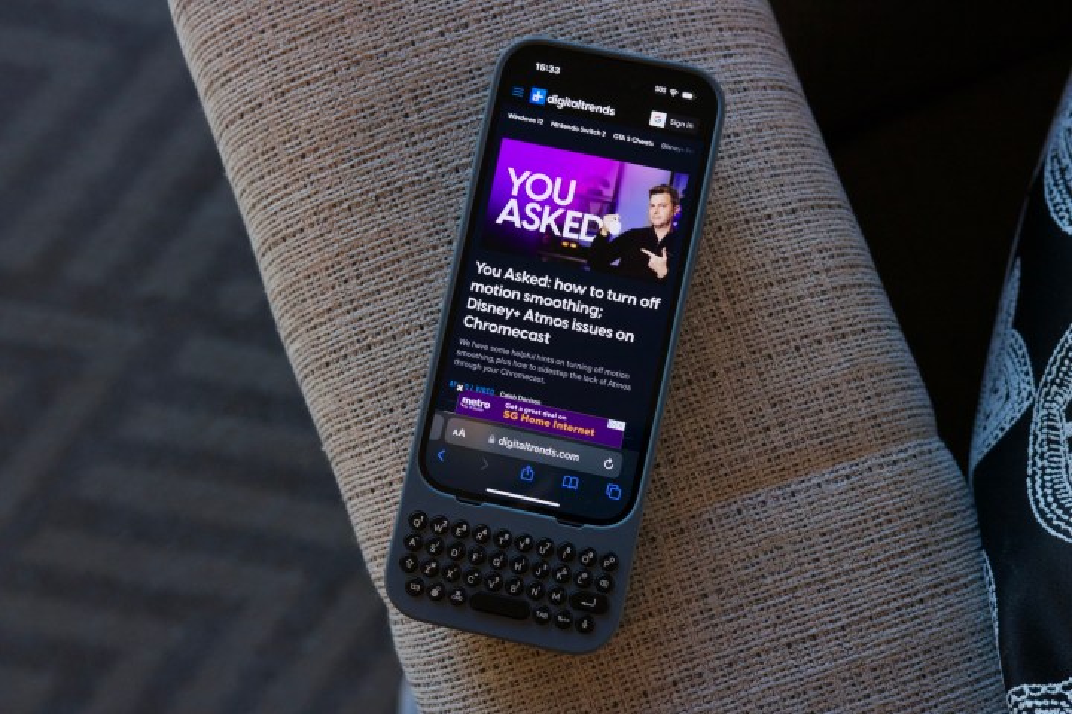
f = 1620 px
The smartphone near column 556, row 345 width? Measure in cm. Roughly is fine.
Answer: 7 cm
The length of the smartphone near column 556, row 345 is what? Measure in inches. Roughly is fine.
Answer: 7 in
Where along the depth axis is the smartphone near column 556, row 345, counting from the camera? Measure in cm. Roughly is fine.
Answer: 50 cm
